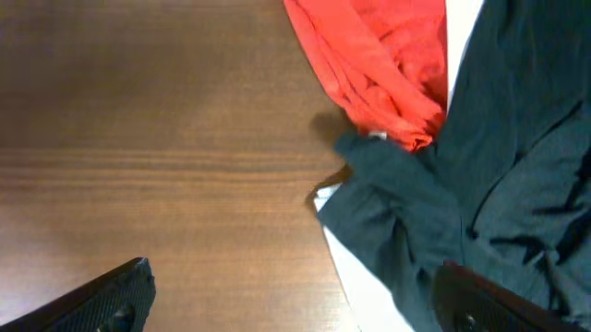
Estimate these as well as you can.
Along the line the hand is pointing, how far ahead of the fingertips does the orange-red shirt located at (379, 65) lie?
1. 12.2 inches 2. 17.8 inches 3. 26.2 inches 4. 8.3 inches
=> 4
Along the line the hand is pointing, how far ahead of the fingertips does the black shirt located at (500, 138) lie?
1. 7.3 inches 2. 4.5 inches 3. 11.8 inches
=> 1
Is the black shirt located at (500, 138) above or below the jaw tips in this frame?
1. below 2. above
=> 2
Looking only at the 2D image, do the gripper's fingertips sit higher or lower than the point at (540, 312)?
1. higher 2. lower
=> 1
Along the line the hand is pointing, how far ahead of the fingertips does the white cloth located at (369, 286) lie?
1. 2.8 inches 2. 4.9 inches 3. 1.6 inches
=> 2
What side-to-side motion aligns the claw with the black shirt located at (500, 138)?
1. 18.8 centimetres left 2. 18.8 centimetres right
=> 2
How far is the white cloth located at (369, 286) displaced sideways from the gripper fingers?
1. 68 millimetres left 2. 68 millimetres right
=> 2
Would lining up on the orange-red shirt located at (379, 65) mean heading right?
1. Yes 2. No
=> 1
